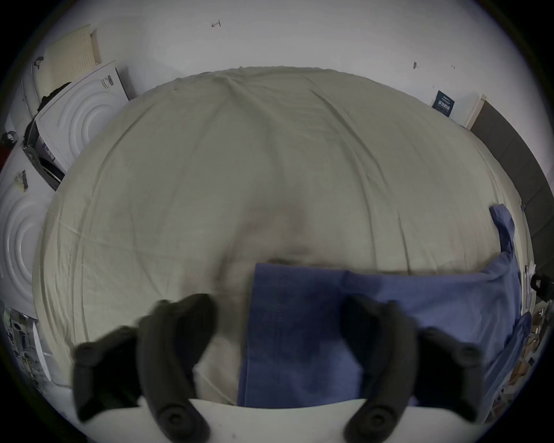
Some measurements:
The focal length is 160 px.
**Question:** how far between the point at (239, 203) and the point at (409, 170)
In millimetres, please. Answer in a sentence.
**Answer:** Going straight from the point at (239, 203) to the point at (409, 170) covers 216 millimeters.

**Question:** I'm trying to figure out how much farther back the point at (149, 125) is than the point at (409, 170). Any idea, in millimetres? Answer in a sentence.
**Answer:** The distance from the camera to the point at (149, 125) exceeds that to the point at (409, 170) by 75 millimeters.

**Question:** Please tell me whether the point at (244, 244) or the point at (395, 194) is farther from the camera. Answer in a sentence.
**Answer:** For the point at (244, 244) versus the point at (395, 194), the deeper object is the point at (395, 194).

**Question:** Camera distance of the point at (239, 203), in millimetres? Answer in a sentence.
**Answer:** The picture puts the point at (239, 203) at a depth of 141 millimeters.

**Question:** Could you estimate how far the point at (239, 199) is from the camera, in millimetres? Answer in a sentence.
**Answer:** The distance between the lens and the point at (239, 199) is 143 millimeters.

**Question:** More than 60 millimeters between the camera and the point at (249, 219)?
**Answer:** Yes

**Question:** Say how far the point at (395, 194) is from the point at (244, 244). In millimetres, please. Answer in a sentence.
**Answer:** The point at (395, 194) and the point at (244, 244) are 161 millimeters apart.

